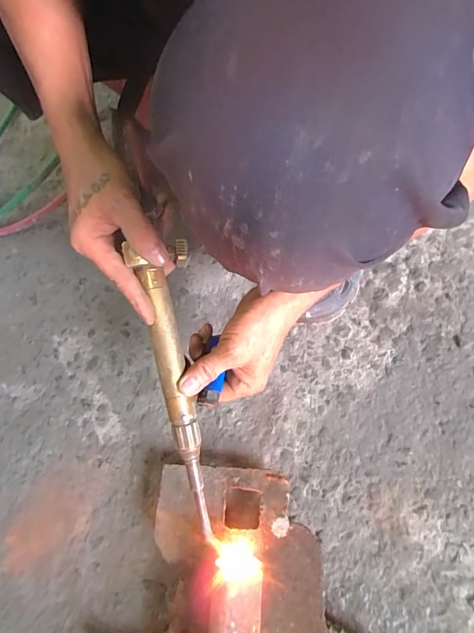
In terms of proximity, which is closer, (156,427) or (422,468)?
(422,468)

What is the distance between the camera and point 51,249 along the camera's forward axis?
0.61 meters

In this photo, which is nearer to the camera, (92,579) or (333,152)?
(333,152)

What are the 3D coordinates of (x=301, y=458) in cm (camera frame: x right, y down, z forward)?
(7.8, 17.2, 44.3)

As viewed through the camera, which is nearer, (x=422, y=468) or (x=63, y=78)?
(x=63, y=78)

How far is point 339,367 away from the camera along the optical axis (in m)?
0.47

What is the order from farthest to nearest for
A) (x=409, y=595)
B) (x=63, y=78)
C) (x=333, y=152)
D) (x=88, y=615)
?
1. (x=88, y=615)
2. (x=409, y=595)
3. (x=63, y=78)
4. (x=333, y=152)

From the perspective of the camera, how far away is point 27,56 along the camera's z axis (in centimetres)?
30.3

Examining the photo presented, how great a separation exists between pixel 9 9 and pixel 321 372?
1.538ft

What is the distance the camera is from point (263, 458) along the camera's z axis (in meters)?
0.45

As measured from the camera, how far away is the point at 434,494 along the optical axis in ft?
1.35

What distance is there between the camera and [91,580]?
1.450 ft

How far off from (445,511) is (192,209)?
0.44 metres

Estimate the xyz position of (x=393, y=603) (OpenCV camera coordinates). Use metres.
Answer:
(0.165, 0.304, 0.388)

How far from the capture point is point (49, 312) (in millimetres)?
573

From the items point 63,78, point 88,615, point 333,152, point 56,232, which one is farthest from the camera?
point 56,232

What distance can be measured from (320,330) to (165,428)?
0.24m

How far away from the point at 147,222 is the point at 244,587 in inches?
13.90

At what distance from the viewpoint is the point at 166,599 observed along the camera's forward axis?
41.8 centimetres

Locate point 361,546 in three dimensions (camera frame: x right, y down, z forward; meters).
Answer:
(0.138, 0.256, 0.408)

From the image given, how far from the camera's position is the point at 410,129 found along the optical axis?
11.4 centimetres

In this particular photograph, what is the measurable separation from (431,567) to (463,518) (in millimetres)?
62

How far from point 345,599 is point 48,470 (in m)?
0.39
